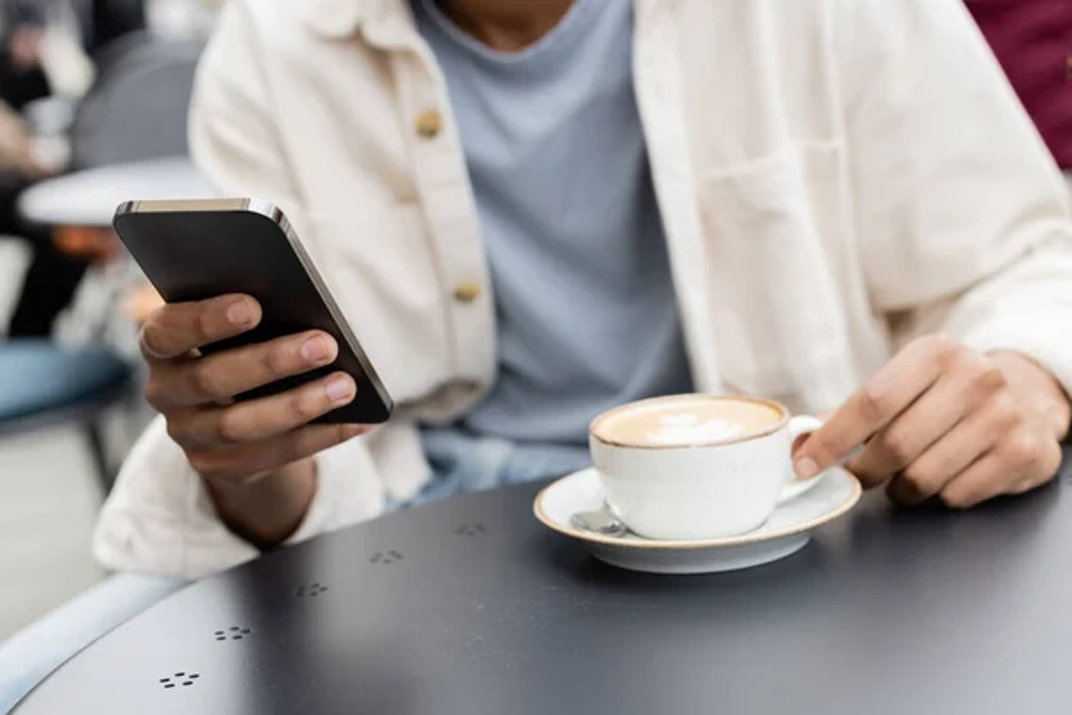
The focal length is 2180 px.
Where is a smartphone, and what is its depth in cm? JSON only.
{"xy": [249, 270], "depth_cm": 99.7}
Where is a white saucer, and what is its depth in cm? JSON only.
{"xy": [699, 555], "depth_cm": 99.1}
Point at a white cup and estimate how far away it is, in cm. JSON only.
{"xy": [701, 478], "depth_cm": 97.4}
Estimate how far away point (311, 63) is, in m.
1.407
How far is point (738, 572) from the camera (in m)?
0.994
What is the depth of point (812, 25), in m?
1.337
